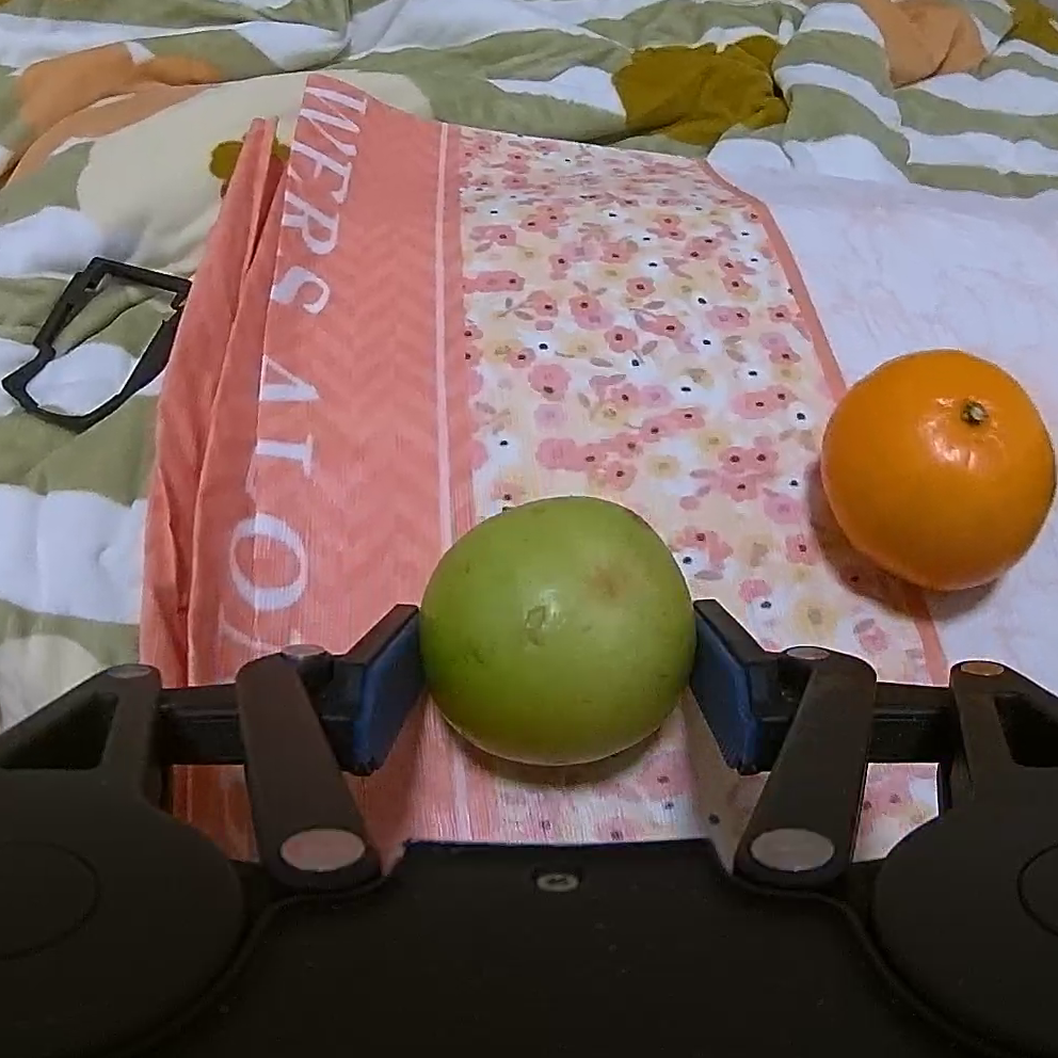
The estimated depth of the green fruit at x=560, y=613 from the camera is 12.2 cm.
For the green fruit at x=560, y=613, the width is 4.6 cm.
The vector from the orange at x=940, y=460 to the green fruit at x=560, y=613 has a length of 9.1 cm.
